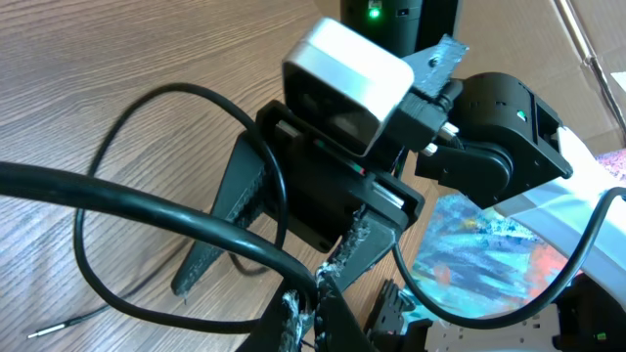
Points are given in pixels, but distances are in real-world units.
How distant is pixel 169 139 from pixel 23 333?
273mm

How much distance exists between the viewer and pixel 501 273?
3.434ft

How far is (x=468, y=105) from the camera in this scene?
186 mm

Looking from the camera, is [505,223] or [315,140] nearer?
[315,140]

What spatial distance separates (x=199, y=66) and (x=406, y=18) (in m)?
0.459

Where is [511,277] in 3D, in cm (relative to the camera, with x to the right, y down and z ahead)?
(64.6, 33.1, 103.4)

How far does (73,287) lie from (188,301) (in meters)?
0.129

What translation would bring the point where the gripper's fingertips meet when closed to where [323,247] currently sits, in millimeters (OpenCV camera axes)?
(7, 11, 102)

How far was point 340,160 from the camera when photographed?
0.543ft

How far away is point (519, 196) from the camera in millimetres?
211

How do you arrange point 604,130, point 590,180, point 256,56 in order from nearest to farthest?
point 590,180 < point 256,56 < point 604,130

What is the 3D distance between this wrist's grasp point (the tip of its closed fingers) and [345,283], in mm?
49

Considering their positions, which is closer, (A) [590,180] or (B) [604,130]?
(A) [590,180]

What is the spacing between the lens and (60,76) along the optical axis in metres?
0.400

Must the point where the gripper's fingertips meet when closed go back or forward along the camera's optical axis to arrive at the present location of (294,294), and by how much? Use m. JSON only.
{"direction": "back", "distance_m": 0.017}

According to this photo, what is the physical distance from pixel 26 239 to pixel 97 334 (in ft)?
0.419

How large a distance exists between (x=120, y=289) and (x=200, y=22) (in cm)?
45.9

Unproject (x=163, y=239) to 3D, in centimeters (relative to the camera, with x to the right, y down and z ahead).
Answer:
(-20.1, 8.4, 42.3)

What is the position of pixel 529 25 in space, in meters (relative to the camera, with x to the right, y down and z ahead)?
(0.446, -0.312, 0.651)

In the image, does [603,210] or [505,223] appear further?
[505,223]

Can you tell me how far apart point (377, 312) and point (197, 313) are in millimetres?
356

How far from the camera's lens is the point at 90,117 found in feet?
1.344

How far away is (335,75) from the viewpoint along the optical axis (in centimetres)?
10.9

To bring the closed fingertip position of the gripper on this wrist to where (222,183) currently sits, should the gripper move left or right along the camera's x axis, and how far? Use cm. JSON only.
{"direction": "left", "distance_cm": 4.2}

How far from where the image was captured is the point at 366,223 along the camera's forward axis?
0.499 ft

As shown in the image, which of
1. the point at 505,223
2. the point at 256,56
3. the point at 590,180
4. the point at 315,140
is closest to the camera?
the point at 315,140

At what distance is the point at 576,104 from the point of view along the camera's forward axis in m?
0.684
